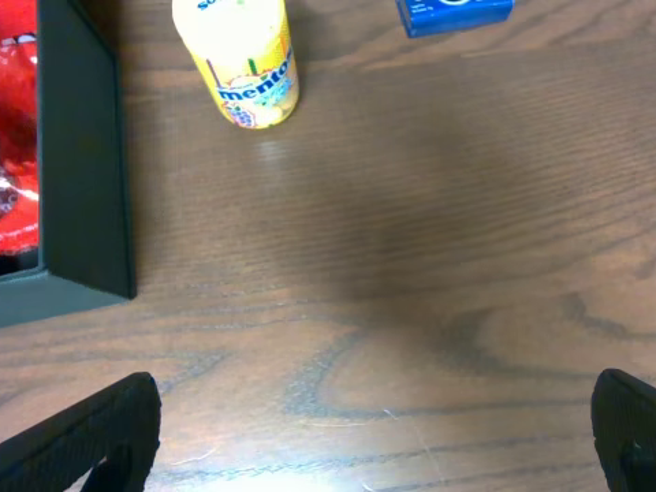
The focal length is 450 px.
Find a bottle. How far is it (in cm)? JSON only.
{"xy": [234, 34], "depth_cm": 21.8}
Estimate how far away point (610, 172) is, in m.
0.296
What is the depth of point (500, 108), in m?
0.308
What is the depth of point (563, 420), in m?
0.252
